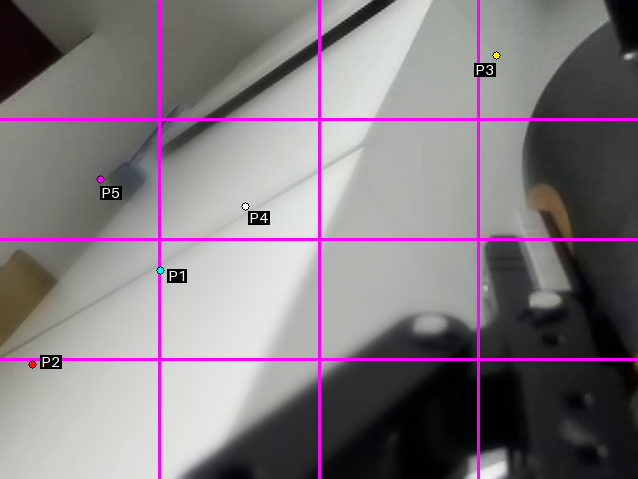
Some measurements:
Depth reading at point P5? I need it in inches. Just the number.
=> 63.0
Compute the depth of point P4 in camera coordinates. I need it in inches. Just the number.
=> 35.5
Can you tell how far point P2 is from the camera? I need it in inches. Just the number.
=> 40.8
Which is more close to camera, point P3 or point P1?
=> point P1
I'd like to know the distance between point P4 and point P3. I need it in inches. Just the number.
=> 17.1
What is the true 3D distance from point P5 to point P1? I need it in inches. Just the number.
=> 27.6
